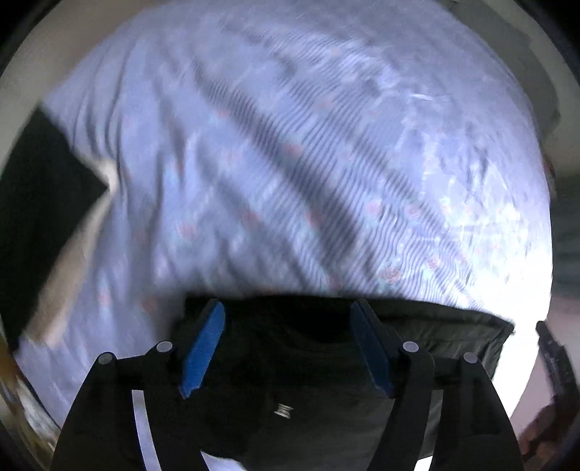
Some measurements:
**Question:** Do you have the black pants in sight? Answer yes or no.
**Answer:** Yes

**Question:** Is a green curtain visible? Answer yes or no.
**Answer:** No

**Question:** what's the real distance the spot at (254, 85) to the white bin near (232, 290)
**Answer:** White bin not visible

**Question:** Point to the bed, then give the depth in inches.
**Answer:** (290, 163), 8.5 inches

